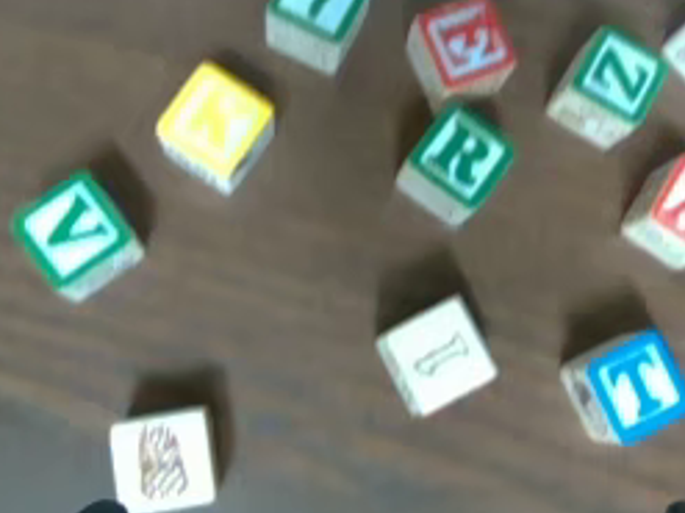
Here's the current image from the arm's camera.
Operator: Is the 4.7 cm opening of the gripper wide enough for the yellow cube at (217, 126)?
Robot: Yes
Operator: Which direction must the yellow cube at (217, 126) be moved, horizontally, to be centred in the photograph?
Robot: Right
